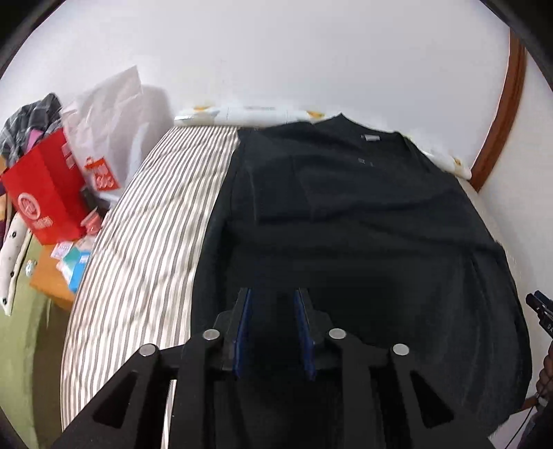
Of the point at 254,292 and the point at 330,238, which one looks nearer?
the point at 254,292

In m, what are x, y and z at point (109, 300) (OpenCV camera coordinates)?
(-0.155, 0.060, 0.149)

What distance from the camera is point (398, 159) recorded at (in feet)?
1.185

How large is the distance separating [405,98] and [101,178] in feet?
2.329

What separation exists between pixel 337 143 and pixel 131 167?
41.7cm

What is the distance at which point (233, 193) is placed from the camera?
22.5 cm

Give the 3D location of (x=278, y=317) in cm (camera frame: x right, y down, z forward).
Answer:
(0.4, 6.6, 16.3)

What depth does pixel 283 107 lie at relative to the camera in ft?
1.262

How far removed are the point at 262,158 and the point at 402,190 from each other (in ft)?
0.727

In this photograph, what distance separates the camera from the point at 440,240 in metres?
0.227

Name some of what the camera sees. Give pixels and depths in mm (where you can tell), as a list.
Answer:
- red bag (44, 197)
- black long-sleeved shirt (363, 221): 226 mm
- white bag (107, 113)

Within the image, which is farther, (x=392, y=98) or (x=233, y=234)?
(x=392, y=98)

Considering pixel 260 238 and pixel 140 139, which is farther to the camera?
pixel 140 139

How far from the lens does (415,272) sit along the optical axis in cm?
19.9

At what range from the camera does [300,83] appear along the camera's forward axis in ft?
1.142

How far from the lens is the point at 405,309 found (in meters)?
0.174

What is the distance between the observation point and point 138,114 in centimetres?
30.9

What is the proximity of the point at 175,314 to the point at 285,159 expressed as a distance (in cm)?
22.6
